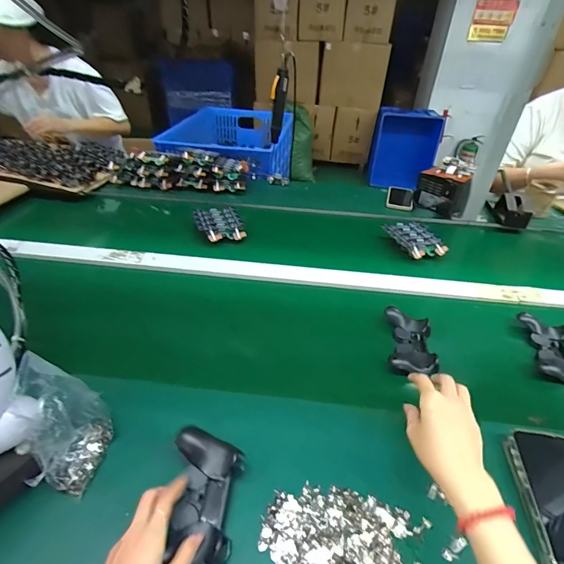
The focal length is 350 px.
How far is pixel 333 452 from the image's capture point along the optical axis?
1.859 feet

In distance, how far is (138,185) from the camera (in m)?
1.15

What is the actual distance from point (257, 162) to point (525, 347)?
1133 millimetres

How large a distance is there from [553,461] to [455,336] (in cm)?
26.2

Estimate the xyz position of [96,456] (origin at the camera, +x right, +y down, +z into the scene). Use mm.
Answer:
(-239, 225, 452)

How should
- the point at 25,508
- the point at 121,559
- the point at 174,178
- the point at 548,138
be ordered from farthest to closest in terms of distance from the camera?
the point at 548,138 → the point at 174,178 → the point at 25,508 → the point at 121,559

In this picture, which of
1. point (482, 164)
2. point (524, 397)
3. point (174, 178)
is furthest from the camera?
point (174, 178)

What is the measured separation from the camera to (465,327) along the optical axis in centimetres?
74.9

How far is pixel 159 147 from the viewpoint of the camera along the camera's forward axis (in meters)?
1.44

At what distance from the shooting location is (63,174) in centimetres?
110.8

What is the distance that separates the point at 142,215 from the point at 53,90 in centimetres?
59.1

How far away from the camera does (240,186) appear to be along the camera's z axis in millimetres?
1159

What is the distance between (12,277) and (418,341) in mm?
710

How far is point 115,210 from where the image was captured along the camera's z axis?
4.106 feet

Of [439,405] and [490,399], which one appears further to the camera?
[490,399]

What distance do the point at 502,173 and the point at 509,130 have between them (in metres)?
0.28

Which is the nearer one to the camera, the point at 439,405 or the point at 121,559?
the point at 121,559

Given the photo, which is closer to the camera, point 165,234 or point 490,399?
point 490,399

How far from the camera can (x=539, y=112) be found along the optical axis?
1.25 meters

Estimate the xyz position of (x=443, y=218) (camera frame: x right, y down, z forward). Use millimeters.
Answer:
(500, -196, 1085)

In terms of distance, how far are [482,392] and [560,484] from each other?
17.9 cm

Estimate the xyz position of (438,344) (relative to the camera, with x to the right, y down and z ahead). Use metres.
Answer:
(0.343, 0.137, 0.768)

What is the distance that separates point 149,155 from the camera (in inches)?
43.34
